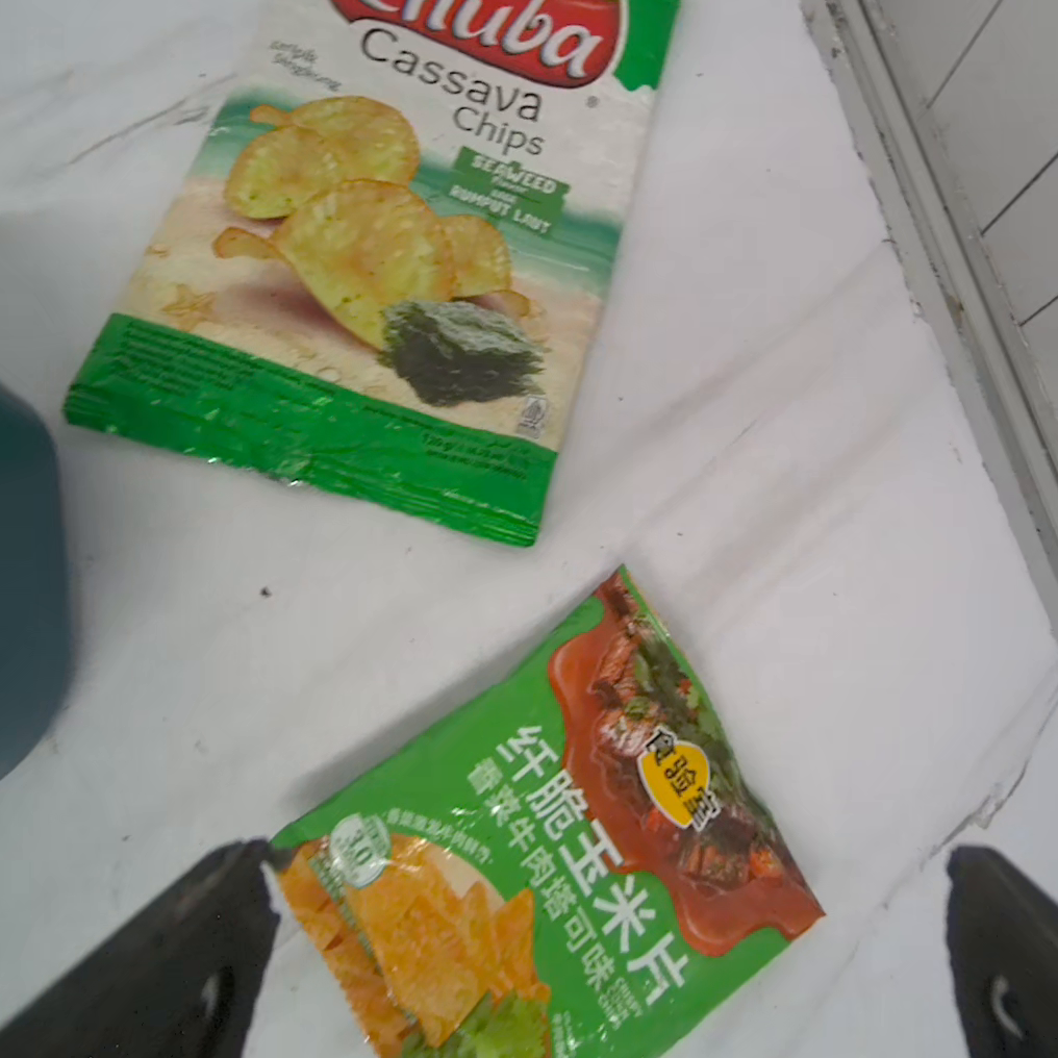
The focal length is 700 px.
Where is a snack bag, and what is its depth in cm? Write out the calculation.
Location: (352, 326)
Edge pixels: (210, 131), (615, 249)
Apparent span = √((615 − 210)² + (249 − 131)²) = 422 px
Real span ≈ 17.5 cm
Depth = focal length × real span ÷ apparent span = 700 × 17.5 ÷ 422 = 29.0 cm
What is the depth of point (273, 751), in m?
0.251
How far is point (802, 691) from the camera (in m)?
0.272
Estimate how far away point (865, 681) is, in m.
0.276
